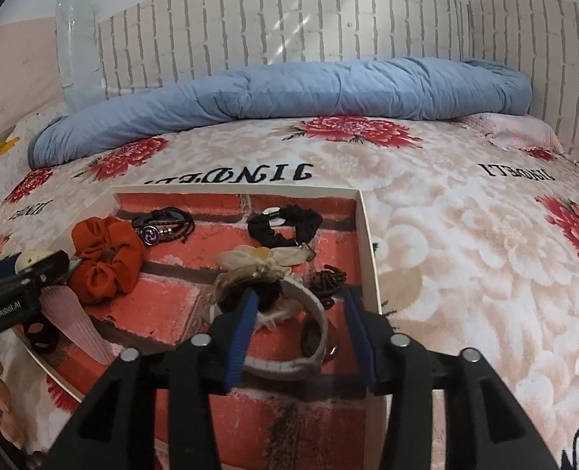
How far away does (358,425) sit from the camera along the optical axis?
105 millimetres

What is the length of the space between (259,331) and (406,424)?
129 millimetres

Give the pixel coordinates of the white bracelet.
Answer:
[319,318]

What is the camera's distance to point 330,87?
1.889 ft

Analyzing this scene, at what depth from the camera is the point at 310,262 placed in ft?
0.68

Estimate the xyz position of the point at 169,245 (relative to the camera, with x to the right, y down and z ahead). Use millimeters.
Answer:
(-122, 11, 233)

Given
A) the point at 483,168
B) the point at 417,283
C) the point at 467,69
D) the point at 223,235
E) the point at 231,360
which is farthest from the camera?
the point at 467,69

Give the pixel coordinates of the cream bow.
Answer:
(254, 266)

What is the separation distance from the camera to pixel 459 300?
0.16 meters

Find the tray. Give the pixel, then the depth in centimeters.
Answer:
(369, 245), 17.3 centimeters

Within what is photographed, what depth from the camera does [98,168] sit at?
0.47 metres

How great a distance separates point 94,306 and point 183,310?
0.316ft

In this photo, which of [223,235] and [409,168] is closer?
[223,235]

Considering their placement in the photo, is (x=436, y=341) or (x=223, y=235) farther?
(x=223, y=235)

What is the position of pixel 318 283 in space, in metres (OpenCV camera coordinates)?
(0.021, 0.035, 0.176)

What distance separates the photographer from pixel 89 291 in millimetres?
150

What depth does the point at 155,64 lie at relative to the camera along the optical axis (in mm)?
813

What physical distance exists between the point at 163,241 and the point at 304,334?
17.2 cm

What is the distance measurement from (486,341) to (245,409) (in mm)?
168

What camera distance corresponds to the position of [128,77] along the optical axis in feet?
2.71
